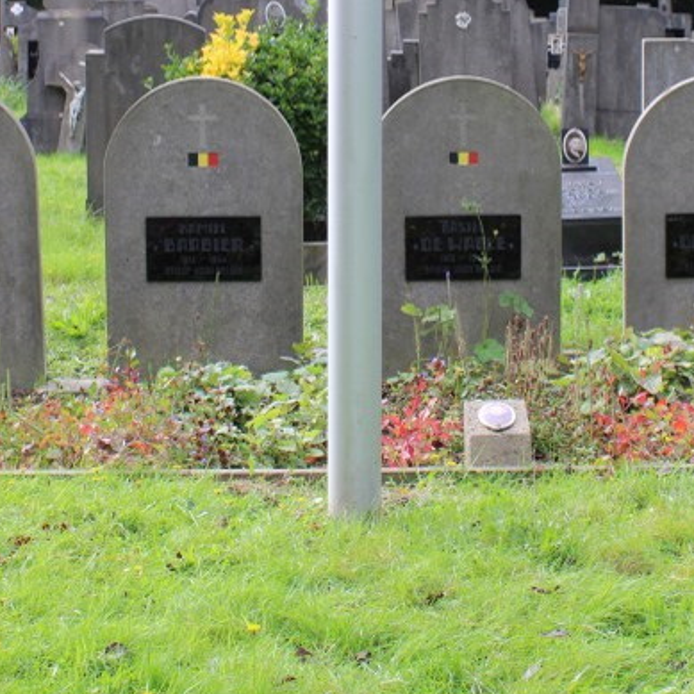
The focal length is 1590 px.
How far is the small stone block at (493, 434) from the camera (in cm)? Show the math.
Edges: (463, 435), (532, 435)
Actual size ≈ 22.1 cm
Apparent size = 532 - 463 = 69 px
Depth = focal length · actual size / apparent size = 1590 · 22.1 / 69 = 509.3 cm
